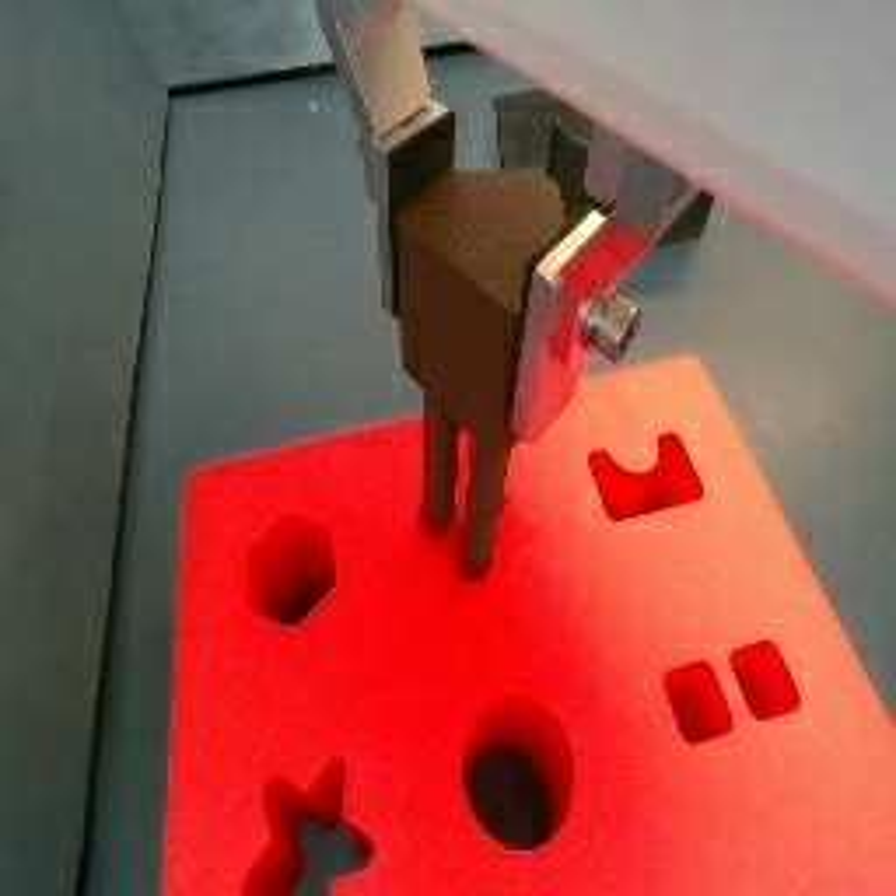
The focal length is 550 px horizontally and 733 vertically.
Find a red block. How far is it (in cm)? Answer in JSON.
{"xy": [687, 705], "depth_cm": 19.8}
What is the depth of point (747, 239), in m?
0.37
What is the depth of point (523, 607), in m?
0.20
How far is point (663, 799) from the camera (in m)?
0.17
